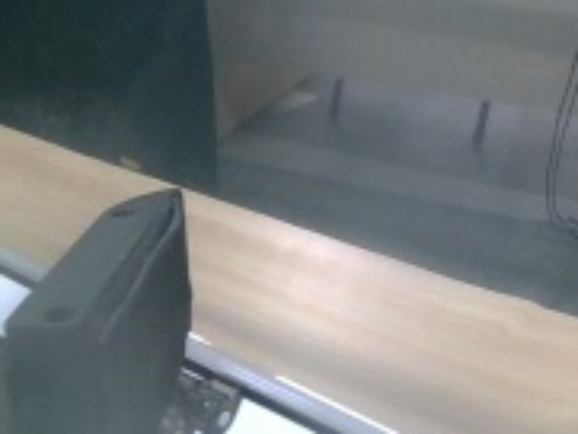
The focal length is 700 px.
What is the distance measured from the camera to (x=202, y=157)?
14.7 cm

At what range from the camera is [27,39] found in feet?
0.58

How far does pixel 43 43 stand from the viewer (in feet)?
0.58

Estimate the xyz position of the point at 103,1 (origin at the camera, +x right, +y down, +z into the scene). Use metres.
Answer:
(-0.045, -0.052, 0.170)

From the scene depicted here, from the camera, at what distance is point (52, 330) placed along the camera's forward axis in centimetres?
6.7

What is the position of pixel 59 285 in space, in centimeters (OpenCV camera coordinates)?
(-2.4, 0.7, 7.5)

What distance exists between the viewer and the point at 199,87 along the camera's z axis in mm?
155

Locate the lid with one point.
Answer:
[384,55]

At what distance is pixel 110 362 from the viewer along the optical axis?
0.07 metres

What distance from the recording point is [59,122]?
0.559 feet

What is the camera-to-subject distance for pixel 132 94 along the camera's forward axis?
0.16m
